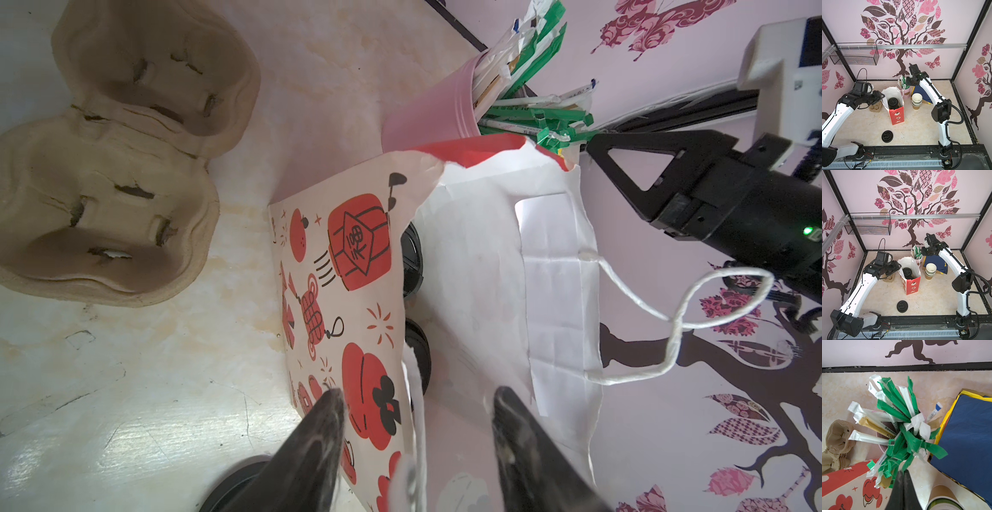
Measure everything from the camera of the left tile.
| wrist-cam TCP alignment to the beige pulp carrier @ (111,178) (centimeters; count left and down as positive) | 21.9, -3.5 |
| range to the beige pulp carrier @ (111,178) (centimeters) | 20.8 |
